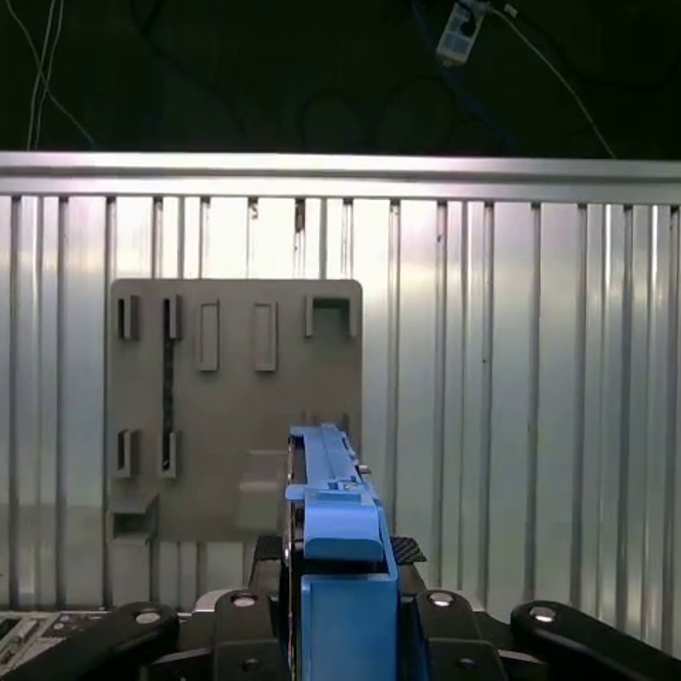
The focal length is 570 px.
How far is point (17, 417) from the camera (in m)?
0.47
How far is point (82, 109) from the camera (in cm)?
130.6
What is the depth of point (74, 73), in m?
1.31
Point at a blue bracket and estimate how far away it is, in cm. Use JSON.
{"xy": [351, 606], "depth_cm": 12.3}
